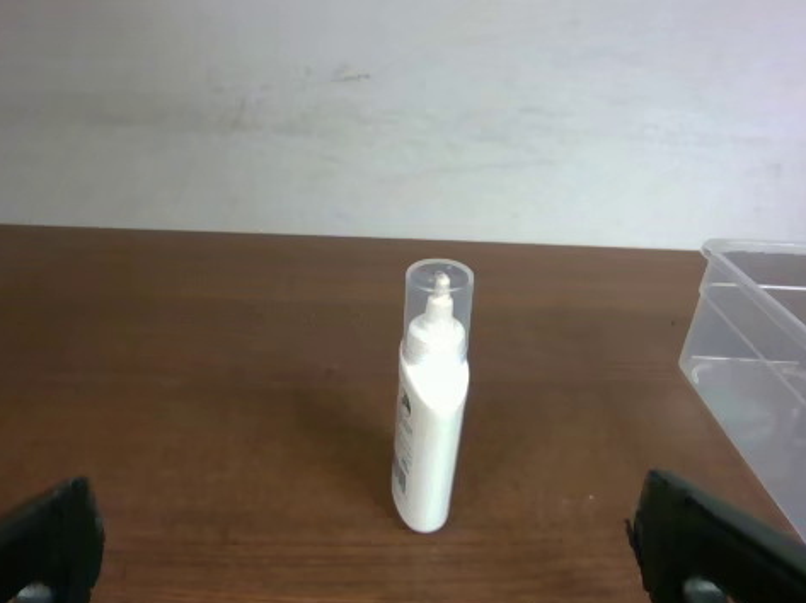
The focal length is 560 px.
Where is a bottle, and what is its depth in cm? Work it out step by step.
Pixel: (433, 368)
Edges: (398, 394), (465, 397)
Size in the image = sqrt((465 - 398)^2 + (397 - 394)^2) = 67 px
True size: about 3.0 cm
Distance = focal length * true size / size in the image = 560 * 3.0 / 67 = 25.1 cm
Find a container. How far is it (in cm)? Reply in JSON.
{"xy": [798, 360], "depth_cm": 29.0}
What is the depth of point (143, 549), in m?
0.276
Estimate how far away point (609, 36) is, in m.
0.517
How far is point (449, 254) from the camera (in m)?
0.593
